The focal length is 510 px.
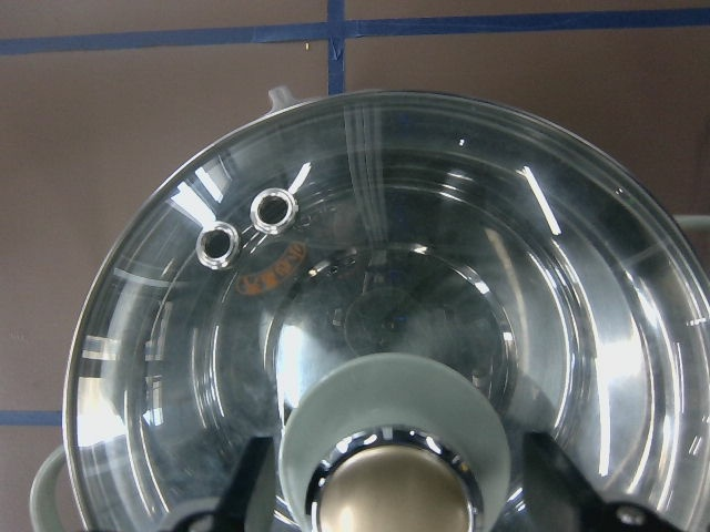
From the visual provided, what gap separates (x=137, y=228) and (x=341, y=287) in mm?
104

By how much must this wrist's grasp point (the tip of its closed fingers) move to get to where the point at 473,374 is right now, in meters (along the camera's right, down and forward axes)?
(0.047, -0.003, 0.105)

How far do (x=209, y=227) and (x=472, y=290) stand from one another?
0.131 m

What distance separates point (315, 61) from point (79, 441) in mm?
235

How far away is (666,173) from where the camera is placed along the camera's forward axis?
0.993 ft

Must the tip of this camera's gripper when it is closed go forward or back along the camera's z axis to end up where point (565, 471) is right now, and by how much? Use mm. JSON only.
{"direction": "back", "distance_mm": 35}

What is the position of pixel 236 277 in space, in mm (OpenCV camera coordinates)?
(-56, 7, 228)

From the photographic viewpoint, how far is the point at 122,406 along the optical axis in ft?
0.651

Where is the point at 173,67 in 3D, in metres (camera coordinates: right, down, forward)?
(-0.115, -0.120, 0.312)

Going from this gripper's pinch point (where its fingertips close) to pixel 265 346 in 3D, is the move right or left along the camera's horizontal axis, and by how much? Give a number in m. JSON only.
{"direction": "left", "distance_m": 0.057}

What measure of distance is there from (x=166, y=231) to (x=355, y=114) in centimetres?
8.5

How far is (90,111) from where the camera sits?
317 mm

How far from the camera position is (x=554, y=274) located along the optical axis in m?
0.231

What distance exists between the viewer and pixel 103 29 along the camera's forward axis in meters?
0.313

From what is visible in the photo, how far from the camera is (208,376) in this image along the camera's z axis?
0.229 metres

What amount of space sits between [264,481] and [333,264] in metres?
0.133

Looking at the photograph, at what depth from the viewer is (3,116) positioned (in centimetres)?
32.0

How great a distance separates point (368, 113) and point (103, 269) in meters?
0.113

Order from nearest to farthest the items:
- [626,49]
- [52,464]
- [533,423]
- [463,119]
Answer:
[463,119]
[52,464]
[533,423]
[626,49]

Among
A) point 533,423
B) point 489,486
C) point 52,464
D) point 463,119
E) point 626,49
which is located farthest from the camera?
point 626,49

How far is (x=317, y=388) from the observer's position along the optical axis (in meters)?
0.154

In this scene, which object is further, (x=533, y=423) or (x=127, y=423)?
(x=533, y=423)

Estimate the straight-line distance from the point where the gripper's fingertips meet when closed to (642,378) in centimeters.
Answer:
10.6

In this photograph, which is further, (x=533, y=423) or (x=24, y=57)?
(x=24, y=57)

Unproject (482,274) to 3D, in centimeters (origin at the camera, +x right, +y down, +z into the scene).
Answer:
(5.9, 0.6, 25.4)

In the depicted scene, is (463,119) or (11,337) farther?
(11,337)

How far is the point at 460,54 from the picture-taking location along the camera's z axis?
0.303 metres
